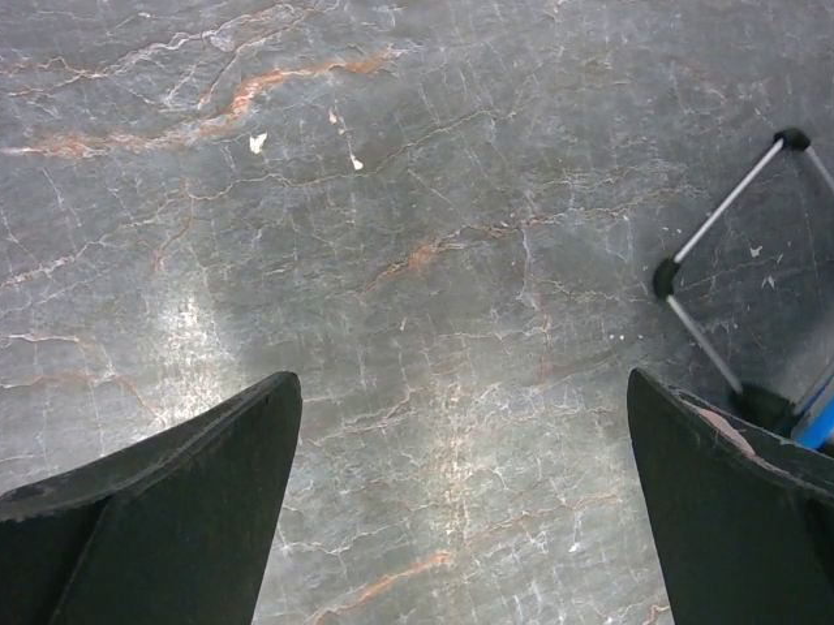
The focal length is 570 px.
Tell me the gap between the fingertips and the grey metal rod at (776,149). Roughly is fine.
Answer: 33 cm
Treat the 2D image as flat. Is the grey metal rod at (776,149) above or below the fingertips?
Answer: above
